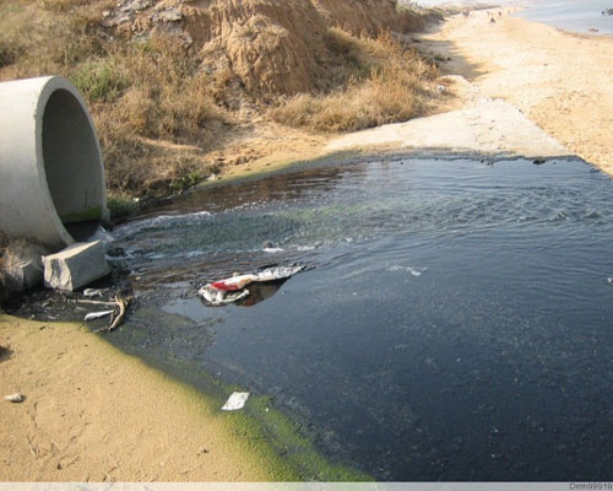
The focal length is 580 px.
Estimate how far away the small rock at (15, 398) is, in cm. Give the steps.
Edge pixels: (4, 400), (25, 395)
True size ≈ 16.6 cm
Size in the image = √((25 − 4)² + (400 − 395)²) = 22 px
Distance = focal length × true size / size in the image = 580 × 16.6 / 22 = 437.6 cm
